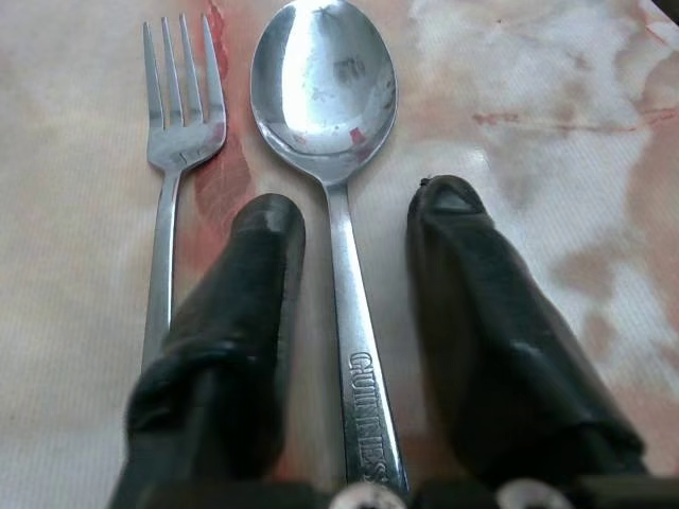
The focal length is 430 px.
The estimated depth of point (654, 210) from the camera is 103 mm.
The estimated depth of point (348, 296) from the camera is 89 mm.
The estimated depth of point (155, 196) from the camera is 115 mm.
The estimated depth of point (344, 93) from the camera is 119 mm.
The estimated depth of point (533, 140) from the camera is 115 mm.
The estimated depth of point (651, 29) from the camera is 122 mm.
